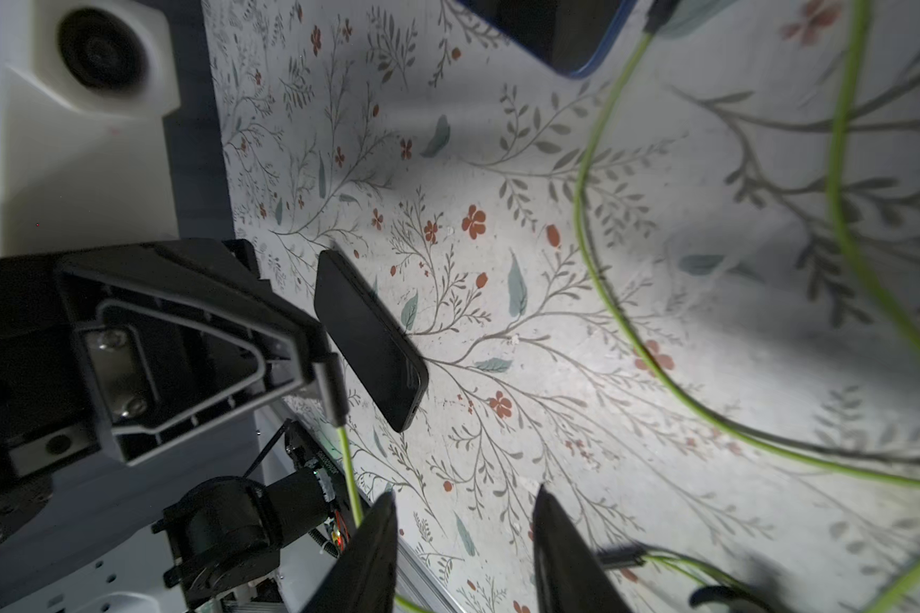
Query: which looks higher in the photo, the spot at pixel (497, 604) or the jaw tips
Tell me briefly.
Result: The jaw tips are higher in the photo.
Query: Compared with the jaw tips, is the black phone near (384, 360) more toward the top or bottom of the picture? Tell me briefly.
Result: The black phone near (384, 360) is nearer the top of the picture than the jaw tips.
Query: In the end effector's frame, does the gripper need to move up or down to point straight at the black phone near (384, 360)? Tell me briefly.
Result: It's down.
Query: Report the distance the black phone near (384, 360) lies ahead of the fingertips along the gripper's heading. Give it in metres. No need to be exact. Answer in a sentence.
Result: In the gripper's forward direction, the gap from the tips to the black phone near (384, 360) measures 0.16 metres.
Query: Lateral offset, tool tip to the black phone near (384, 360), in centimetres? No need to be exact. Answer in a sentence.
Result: The left-right offset of the black phone near (384, 360) with respect to the end effector is 7 centimetres left.
